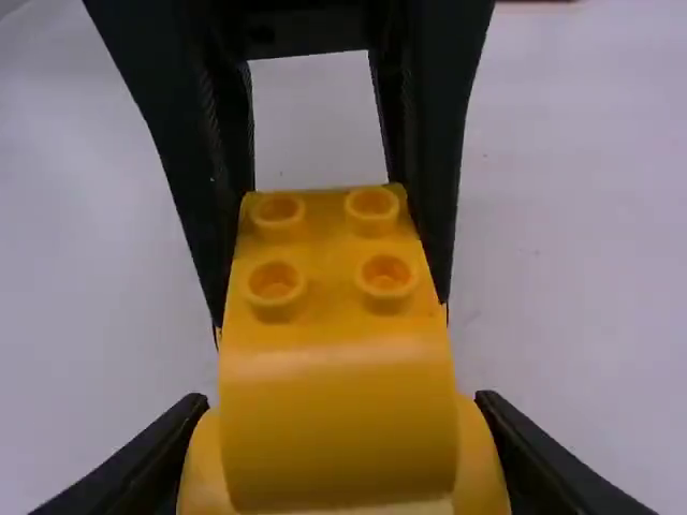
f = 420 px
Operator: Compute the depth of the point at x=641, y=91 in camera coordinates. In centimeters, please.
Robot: 25.1 centimeters
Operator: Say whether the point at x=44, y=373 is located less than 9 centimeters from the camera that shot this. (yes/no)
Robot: No
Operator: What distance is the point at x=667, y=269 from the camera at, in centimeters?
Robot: 14.9 centimeters
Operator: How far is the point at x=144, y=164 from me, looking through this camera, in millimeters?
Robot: 195 millimeters
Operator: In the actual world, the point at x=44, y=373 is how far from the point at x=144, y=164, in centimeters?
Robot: 10.8 centimeters
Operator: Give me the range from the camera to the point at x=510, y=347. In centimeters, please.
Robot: 12.7 centimeters
